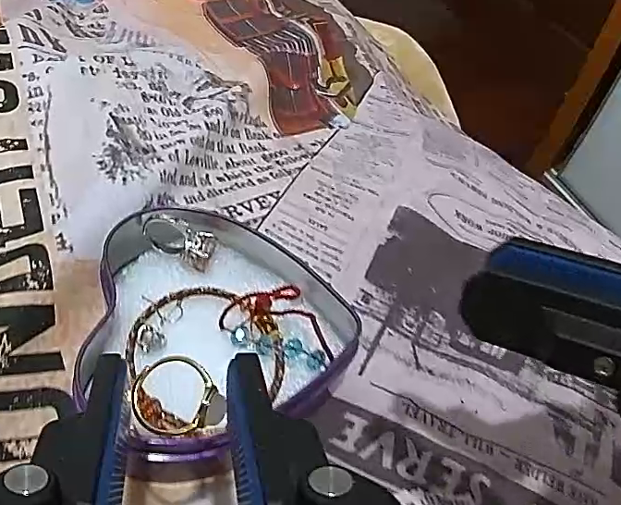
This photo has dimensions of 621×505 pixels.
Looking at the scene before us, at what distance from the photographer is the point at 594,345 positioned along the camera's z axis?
10.8cm

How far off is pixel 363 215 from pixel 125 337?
139mm

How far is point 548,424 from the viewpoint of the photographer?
222 millimetres

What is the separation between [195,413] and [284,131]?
21.0 centimetres

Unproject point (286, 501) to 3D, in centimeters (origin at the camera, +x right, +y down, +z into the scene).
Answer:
(-0.2, 3.7, 8.0)

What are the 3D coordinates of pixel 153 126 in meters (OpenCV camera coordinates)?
(-0.081, -0.067, 0.286)

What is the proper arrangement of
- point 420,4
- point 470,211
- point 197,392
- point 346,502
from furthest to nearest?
point 420,4
point 470,211
point 197,392
point 346,502

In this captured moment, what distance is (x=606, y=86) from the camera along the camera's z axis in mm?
1109

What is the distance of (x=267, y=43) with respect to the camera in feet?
1.318

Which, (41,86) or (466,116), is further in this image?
(466,116)

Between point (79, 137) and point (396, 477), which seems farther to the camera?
point (79, 137)

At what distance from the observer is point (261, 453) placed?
9.0cm

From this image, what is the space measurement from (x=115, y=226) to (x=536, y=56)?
1.950 metres

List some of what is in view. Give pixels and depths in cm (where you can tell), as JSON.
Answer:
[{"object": "heart-shaped tin", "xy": [342, 314], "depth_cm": 20.8}, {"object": "gold ring", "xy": [170, 393]}, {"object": "thin gold bracelet", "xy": [180, 296]}]

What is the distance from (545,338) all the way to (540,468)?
0.398 ft

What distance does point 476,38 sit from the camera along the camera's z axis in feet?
6.514

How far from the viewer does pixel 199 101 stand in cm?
32.0

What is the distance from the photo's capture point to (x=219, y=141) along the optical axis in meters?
0.303
